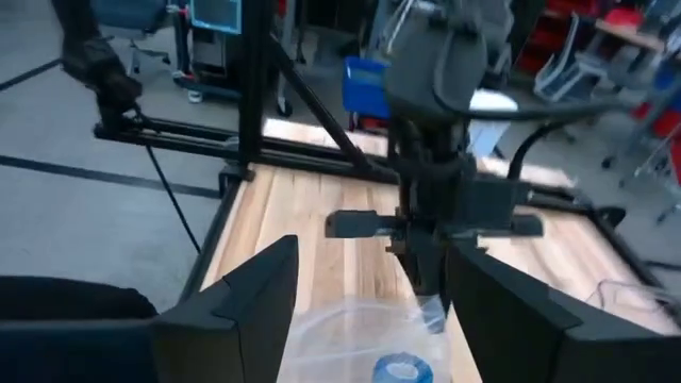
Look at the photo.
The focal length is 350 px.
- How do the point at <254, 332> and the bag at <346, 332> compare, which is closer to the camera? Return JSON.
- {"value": "point at <254, 332>"}
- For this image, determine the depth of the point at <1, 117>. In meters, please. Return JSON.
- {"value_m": 1.88}
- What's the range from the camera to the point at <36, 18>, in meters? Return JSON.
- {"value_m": 2.96}
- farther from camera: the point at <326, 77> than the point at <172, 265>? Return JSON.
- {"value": true}
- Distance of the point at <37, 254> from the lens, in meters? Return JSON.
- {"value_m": 1.29}
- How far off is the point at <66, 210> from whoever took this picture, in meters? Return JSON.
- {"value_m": 1.48}
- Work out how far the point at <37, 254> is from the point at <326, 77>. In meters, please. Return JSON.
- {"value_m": 2.25}
